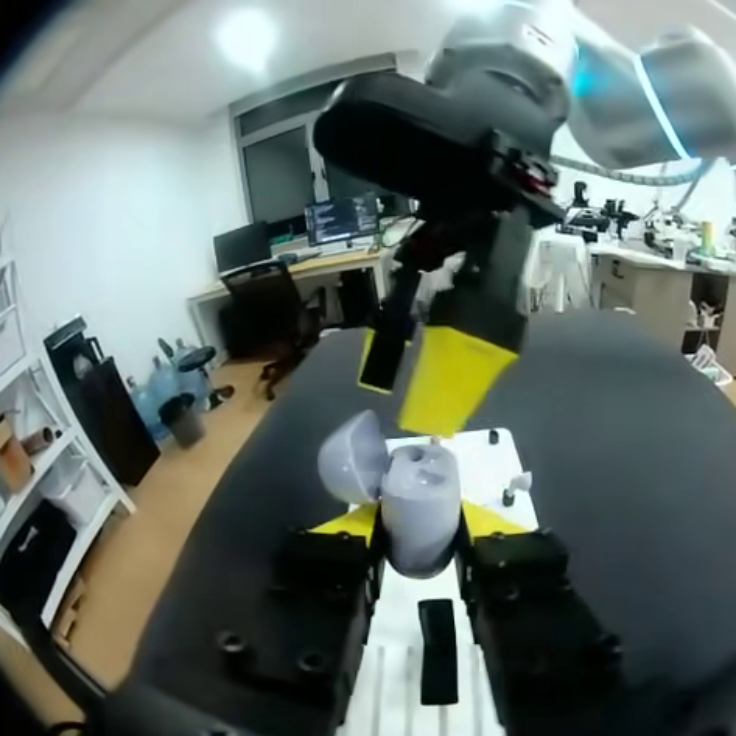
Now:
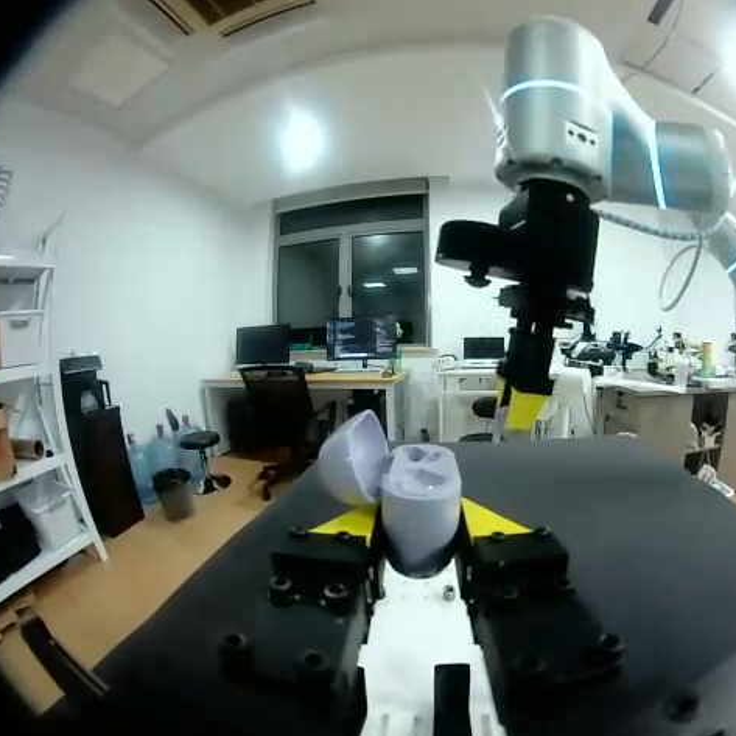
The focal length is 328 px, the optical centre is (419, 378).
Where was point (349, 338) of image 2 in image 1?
[329, 221]
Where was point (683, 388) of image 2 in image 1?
[682, 264]
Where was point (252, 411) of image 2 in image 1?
[242, 320]
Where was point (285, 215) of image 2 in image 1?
[244, 116]
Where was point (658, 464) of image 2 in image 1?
[656, 355]
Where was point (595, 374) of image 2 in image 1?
[589, 241]
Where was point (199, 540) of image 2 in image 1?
[215, 459]
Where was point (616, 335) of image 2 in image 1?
[610, 203]
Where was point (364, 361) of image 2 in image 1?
[348, 241]
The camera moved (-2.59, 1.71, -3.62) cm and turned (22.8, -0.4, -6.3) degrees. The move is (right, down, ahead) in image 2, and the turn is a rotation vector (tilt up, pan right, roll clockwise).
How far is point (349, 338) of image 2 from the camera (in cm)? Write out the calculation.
In image 1: (329, 221)
Lens distortion: too large to triangulate
Depth by eye ≈ 249.7 cm
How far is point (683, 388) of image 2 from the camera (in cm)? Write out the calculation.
In image 1: (682, 264)
Lens distortion: too large to triangulate
Depth by eye ≈ 121.0 cm
